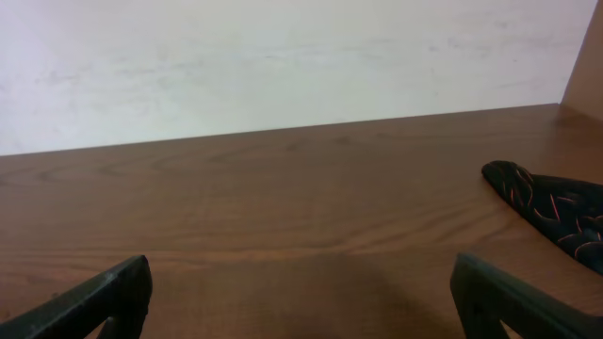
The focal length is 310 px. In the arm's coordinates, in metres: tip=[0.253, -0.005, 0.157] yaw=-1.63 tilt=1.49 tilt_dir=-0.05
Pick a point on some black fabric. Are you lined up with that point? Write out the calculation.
Black fabric: pixel (558, 202)
Spot straight below the gripper: below the image
Offset right in the image ≈ 0.277 m
Offset up in the image ≈ 0.217 m
Image right, in the arm's axes = (cos(yaw), sin(yaw)) = (cos(-1.63), sin(-1.63)) = (-0.059, -0.998)
Image up, in the arm's axes = (-sin(yaw), cos(yaw)) = (0.998, -0.059)
Move = offset right × image right + offset up × image up = 0.277 × (-0.059, -0.998) + 0.217 × (0.998, -0.059) = (0.200, -0.289) m
Goal = tip + move = (0.253, -0.005) + (0.200, -0.289) = (0.453, -0.294) m
Distance to move = √(0.200² + (-0.289)²) = 0.351 m
Lined up (within 0.02 m)? 0.351 ≥ 0.02, so no
